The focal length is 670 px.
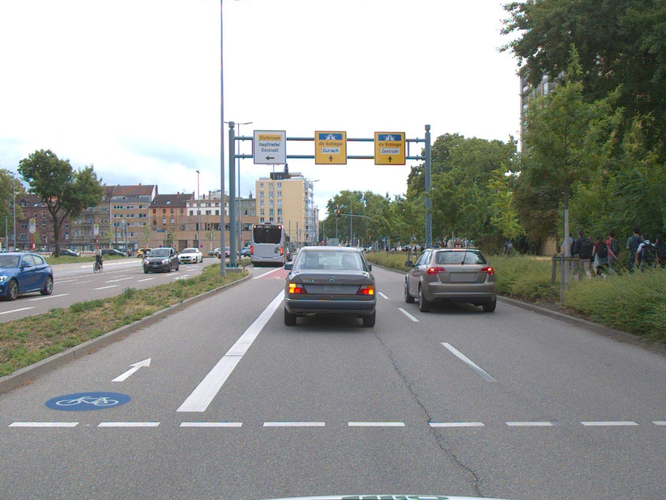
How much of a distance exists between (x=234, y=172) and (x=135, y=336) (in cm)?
2587

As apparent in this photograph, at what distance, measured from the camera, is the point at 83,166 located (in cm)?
7378

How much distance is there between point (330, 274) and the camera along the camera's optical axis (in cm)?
1119

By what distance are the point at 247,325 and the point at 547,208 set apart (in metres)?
41.3

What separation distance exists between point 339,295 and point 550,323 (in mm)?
4644

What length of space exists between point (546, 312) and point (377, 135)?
76.1 feet

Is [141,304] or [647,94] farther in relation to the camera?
[647,94]

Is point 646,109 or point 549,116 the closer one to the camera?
point 549,116

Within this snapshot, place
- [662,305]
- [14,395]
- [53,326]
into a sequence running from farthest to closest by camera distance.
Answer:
[53,326] → [662,305] → [14,395]

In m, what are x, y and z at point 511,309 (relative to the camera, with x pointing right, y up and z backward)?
(4.21, -1.35, -15.70)

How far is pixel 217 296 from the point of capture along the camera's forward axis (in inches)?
752

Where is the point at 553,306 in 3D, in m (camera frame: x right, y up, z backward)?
(5.11, -1.25, -15.40)

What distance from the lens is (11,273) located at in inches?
829

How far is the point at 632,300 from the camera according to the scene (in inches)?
420

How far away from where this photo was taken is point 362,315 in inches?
451

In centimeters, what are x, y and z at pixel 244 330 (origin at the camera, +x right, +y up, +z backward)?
(-153, -132, -1170)

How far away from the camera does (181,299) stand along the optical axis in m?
16.4

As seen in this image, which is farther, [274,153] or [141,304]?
[274,153]

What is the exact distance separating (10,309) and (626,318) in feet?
46.7

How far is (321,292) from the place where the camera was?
11176 mm

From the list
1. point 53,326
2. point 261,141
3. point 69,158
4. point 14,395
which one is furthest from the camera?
point 69,158

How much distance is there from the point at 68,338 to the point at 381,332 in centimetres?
499

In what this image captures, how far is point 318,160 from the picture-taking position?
3637cm
